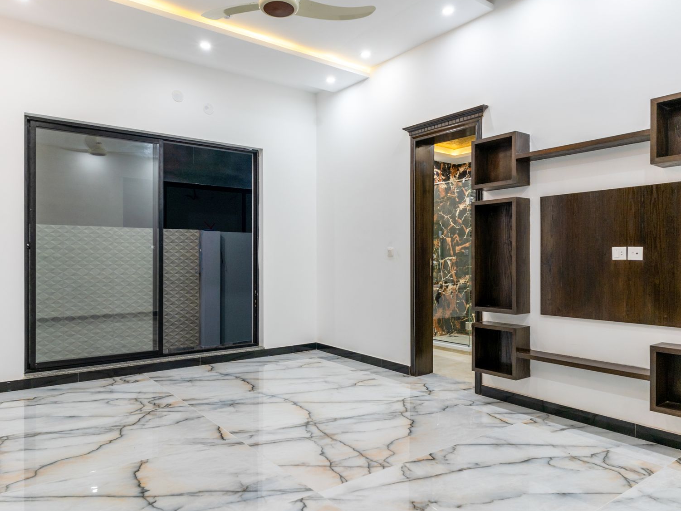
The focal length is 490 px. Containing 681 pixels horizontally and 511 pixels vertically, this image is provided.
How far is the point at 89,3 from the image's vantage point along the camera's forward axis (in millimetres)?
3521

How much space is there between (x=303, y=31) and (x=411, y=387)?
3.20 metres

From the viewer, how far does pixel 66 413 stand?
10.7 ft

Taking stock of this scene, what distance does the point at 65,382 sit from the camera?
4015 mm

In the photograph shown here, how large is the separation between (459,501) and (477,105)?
118 inches

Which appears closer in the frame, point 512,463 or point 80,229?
point 512,463

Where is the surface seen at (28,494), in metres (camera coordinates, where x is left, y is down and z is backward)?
(1.41, 1.08, -2.12)

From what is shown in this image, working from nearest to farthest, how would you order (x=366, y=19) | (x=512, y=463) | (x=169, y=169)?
(x=512, y=463) → (x=366, y=19) → (x=169, y=169)

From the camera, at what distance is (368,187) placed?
5.03 metres

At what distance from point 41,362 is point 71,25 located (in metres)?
2.80

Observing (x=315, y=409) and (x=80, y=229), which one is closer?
(x=315, y=409)

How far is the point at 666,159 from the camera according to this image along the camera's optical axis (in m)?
2.71

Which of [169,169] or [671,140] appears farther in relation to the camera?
[169,169]

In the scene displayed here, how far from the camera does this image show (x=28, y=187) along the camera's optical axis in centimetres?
393

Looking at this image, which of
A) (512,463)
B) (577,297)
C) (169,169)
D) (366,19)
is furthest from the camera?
(169,169)

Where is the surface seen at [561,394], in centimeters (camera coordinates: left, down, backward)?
(-151, 95, -338)

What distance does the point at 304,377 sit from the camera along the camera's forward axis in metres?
4.34

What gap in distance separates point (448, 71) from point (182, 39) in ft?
7.56

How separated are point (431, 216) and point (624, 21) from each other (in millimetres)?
2094

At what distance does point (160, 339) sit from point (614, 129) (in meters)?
4.09

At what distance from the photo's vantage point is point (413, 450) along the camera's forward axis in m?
2.73

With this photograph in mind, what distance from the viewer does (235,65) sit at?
186 inches

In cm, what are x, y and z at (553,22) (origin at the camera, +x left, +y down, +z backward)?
(-147, -162, -347)
